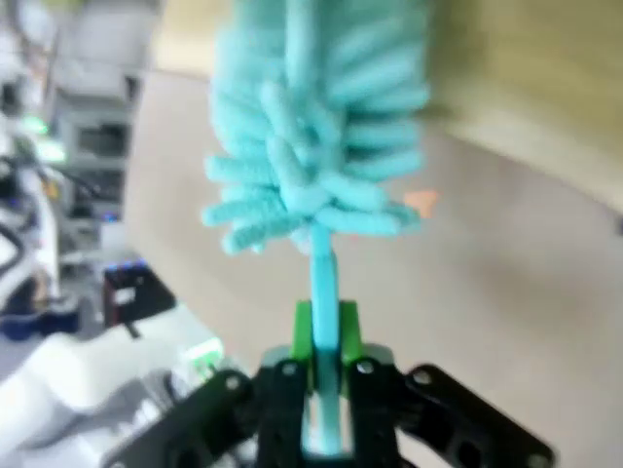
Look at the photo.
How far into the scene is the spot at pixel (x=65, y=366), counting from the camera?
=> about 515 millimeters
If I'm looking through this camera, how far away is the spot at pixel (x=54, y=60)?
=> about 1377 millimeters
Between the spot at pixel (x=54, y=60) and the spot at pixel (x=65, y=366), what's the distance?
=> about 1787 millimeters
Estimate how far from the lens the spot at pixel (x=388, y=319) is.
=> about 353 millimeters
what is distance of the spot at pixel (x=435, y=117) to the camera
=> about 143 millimeters
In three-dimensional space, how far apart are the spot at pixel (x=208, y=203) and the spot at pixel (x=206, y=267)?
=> about 105 millimeters
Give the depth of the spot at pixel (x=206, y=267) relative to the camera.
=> about 550 millimeters
